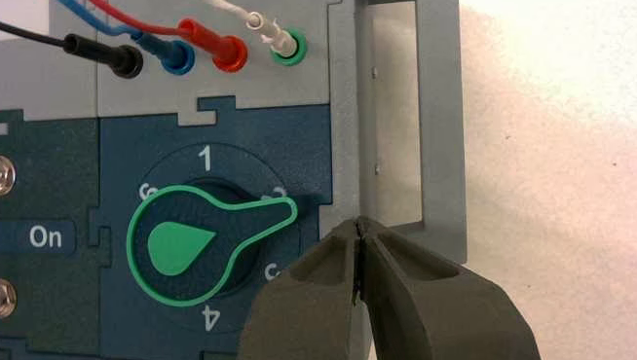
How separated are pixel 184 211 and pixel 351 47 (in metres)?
0.083

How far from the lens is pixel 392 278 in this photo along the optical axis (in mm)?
95

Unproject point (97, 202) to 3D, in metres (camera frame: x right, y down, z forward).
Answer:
(-0.091, 0.009, 0.176)

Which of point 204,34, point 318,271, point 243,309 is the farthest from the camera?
point 243,309

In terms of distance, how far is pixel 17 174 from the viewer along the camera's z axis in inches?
7.29

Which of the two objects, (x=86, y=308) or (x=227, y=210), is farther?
(x=86, y=308)

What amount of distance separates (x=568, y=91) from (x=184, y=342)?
0.720ft

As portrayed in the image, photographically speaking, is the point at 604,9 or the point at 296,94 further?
the point at 604,9

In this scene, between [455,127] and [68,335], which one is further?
[68,335]

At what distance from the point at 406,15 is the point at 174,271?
17.8cm

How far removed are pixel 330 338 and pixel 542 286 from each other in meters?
0.190

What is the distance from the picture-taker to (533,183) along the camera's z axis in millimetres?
217

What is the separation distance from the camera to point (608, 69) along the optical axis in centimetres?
20.6

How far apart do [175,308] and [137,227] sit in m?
0.040

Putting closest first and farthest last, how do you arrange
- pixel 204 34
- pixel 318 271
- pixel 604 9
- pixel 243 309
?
1. pixel 318 271
2. pixel 204 34
3. pixel 243 309
4. pixel 604 9

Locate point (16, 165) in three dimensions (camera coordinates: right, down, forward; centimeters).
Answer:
(-13.2, -0.6, 18.5)

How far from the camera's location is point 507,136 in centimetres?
21.9

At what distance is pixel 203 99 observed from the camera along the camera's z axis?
0.535 feet

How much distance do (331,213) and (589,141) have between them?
15.2 cm

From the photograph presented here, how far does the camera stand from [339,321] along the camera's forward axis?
7.4cm

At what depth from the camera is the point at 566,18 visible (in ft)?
0.686

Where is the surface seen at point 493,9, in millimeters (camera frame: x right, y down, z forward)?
(96, -94, 217)

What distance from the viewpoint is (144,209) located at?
0.483 feet
